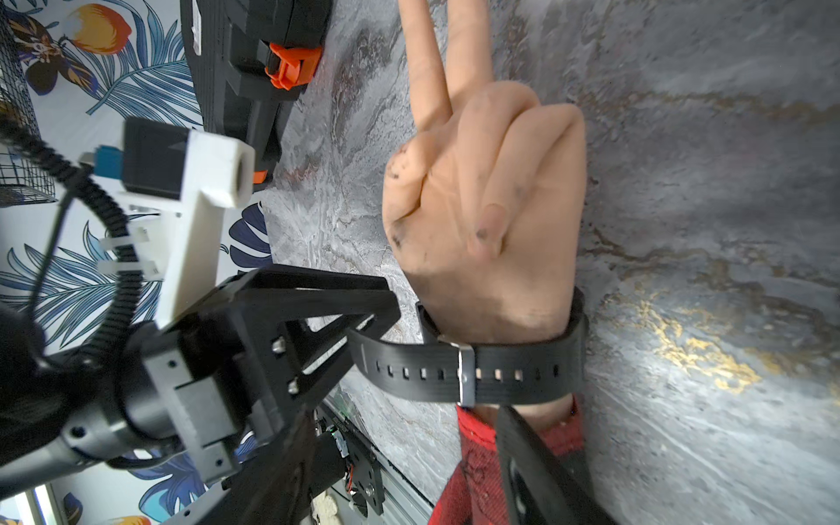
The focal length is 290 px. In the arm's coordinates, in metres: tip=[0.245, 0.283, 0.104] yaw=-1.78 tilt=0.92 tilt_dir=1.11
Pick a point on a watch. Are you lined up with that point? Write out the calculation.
Watch: pixel (439, 372)
Spot straight below the gripper: (447, 400)
Offset right in the picture: about -0.005 m
Offset up in the picture: about 0.008 m
Picture right, in the arm's axes = (cos(yaw), sin(yaw)) = (cos(-1.78), sin(-1.78)) = (-0.208, -0.978)
Picture up, in the arm's axes = (-sin(yaw), cos(yaw)) = (0.978, -0.208)
Move = offset right * picture right + offset up * picture up = -0.005 * (-0.208, -0.978) + 0.008 * (0.978, -0.208) = (0.009, 0.003) m
Goal = tip + move = (0.245, 0.283) + (0.009, 0.003) = (0.254, 0.286) m
Distance to move = sqrt(0.009^2 + 0.003^2) = 0.009 m
Lined up (within 0.02 m)? 0.009 < 0.02, so yes
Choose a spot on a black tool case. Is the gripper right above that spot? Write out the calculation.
Black tool case: pixel (229, 29)
Spot straight below the gripper: (447, 400)
Offset right in the picture: about -0.263 m
Offset up in the picture: about 0.182 m
Picture right, in the arm's axes = (cos(yaw), sin(yaw)) = (cos(-1.78), sin(-1.78)) = (-0.208, -0.978)
Picture up, in the arm's axes = (-sin(yaw), cos(yaw)) = (0.978, -0.208)
Move = offset right * picture right + offset up * picture up = -0.263 * (-0.208, -0.978) + 0.182 * (0.978, -0.208) = (0.233, 0.219) m
Goal = tip + move = (0.245, 0.283) + (0.233, 0.219) = (0.478, 0.502) m
Distance to move = sqrt(0.233^2 + 0.219^2) = 0.320 m
Lined up (within 0.02 m)? 0.320 >= 0.02, so no
